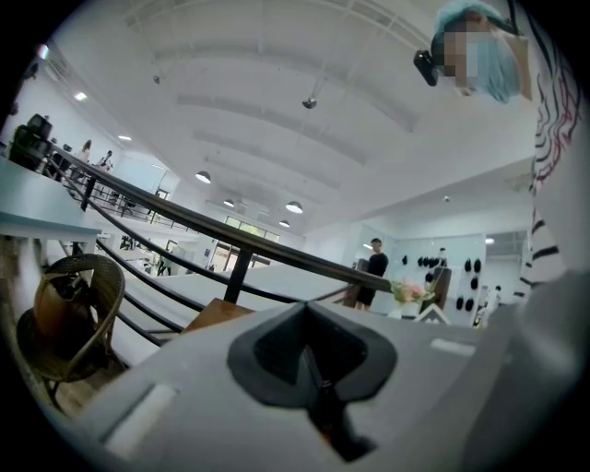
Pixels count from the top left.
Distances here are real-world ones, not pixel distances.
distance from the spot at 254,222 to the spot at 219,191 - 85.9 inches
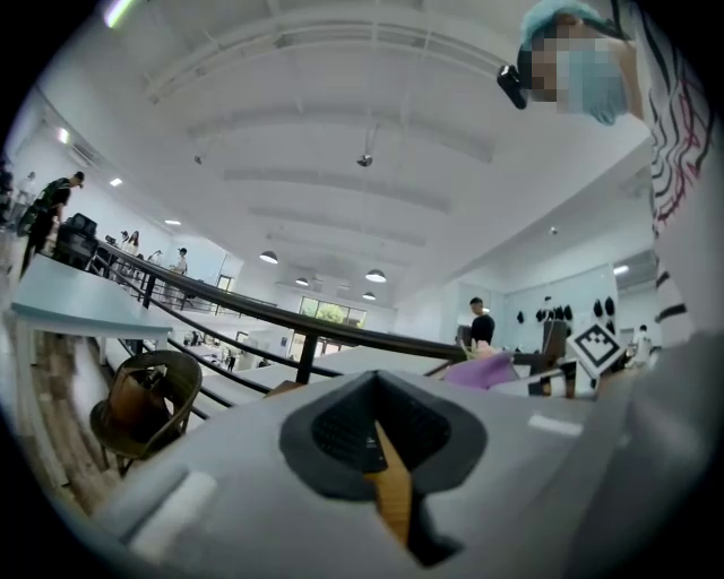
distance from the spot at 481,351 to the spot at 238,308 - 47.0 inches
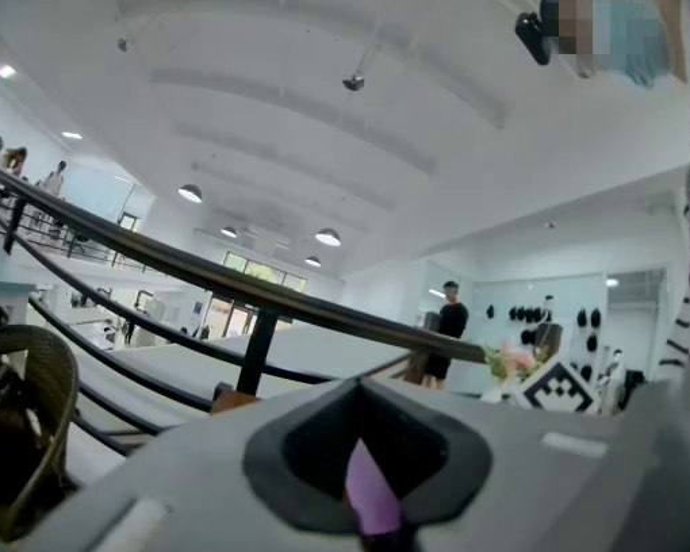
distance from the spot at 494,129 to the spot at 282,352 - 157.9 inches
